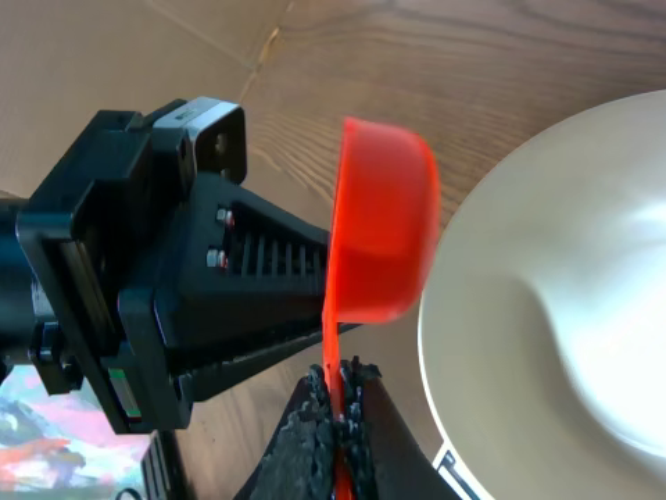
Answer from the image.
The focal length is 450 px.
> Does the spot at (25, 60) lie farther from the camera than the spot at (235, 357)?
Yes
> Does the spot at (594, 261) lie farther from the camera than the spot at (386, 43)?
No
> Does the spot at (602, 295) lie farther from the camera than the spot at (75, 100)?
No
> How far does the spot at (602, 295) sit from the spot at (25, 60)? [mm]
828
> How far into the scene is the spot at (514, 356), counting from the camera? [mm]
234
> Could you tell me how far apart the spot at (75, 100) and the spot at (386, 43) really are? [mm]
531
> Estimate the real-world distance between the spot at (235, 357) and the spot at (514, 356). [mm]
157
